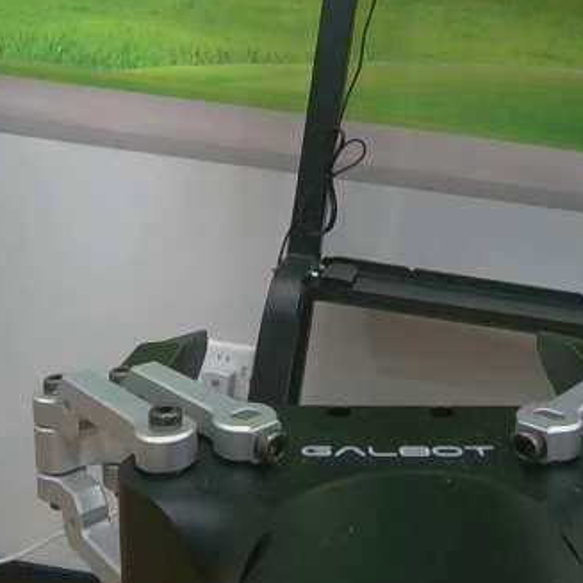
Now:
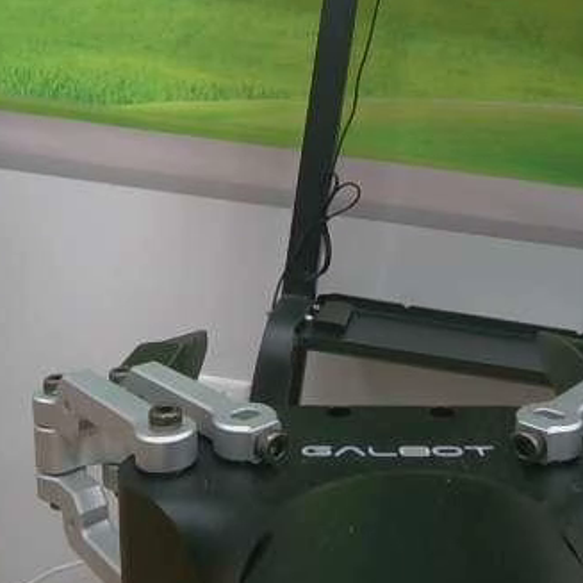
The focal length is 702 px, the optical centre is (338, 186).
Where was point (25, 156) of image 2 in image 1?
[29, 120]
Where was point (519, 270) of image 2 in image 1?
[524, 234]
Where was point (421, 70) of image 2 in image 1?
[426, 34]
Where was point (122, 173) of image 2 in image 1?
[126, 138]
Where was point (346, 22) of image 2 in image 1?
out of view
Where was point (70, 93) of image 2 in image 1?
[74, 58]
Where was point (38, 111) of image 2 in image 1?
[42, 76]
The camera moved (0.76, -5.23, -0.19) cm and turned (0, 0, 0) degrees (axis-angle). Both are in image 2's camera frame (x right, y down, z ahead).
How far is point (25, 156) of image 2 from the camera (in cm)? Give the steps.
Match in image 1: (29, 120)
Lens distortion: small
With the camera's turn undone = (29, 120) rotated by (0, 0, 0) degrees = (29, 120)
Shift in y = 120 - 156 = -36 px
Pixels from centre = 120 - 186 = -66 px
Depth = (focal length * move down - pixels from centre * move ahead) / shift = (702 * (-5.23) - (-66) * (-0.19)) / (-36) = (-3671.46 - 12.54) / (-36) = -3684 / (-36) = 102.3 cm
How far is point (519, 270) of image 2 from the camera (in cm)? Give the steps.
Match in image 1: (524, 234)
Lens distortion: small
With the camera's turn undone = (524, 234) rotated by (0, 0, 0) degrees = (524, 234)
Shift in y = 234 - 270 = -36 px
Pixels from centre = 234 - 186 = 48 px
Depth = (focal length * move down - pixels from centre * move ahead) / shift = (702 * (-5.23) - 48 * (-0.19)) / (-36) = (-3671.46 - (-9.12)) / (-36) = -3662.34 / (-36) = 101.7 cm
